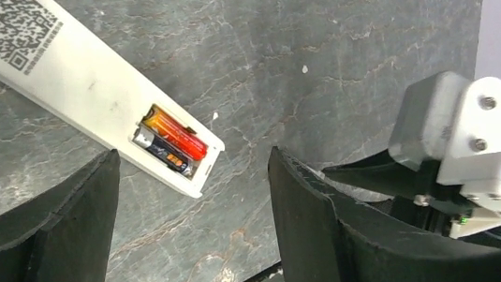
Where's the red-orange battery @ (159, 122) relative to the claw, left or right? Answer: Left
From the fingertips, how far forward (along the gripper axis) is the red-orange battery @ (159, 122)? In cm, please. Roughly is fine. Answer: 4 cm
